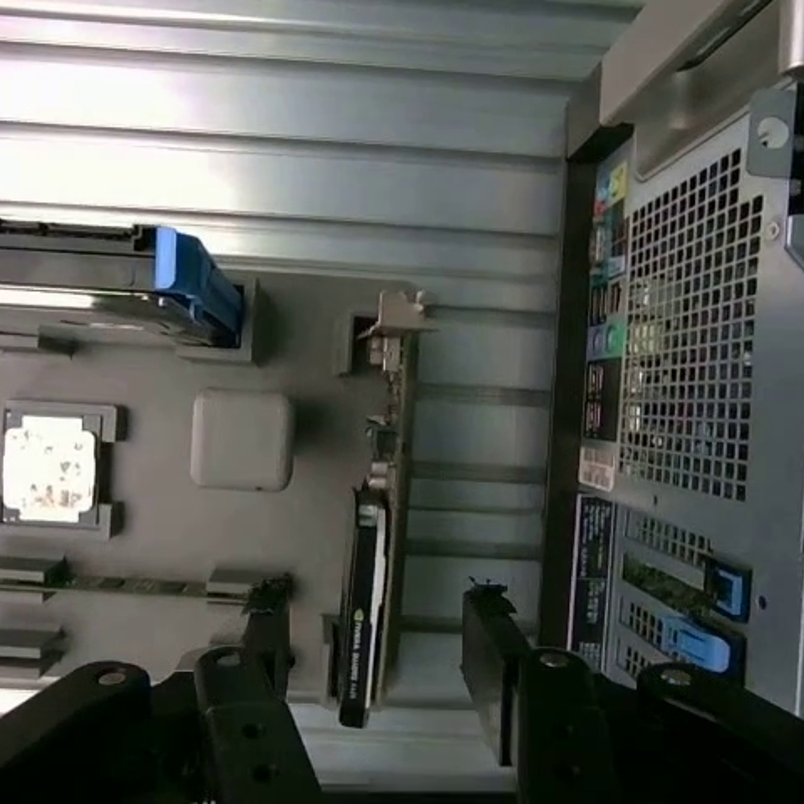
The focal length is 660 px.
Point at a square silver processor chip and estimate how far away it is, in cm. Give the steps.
Position in the image: (49, 453)
Opposite edges: (49, 416), (49, 521)
Span in the image = 521 - 416 = 105 px
Actual span ≈ 5.0 cm
Distance from the camera = focal length × actual span / span in the image = 660 × 5.0 / 105 = 31.4 cm
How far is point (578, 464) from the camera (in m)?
0.319
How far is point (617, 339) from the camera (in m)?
0.286
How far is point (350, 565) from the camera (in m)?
0.259
